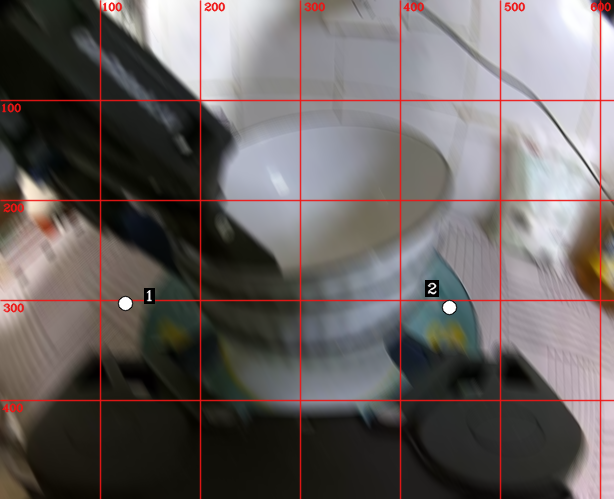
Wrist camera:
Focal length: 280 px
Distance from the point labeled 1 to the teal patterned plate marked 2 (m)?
0.239 metres
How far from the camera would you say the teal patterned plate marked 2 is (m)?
0.153 metres
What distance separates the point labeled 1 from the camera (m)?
0.202 metres
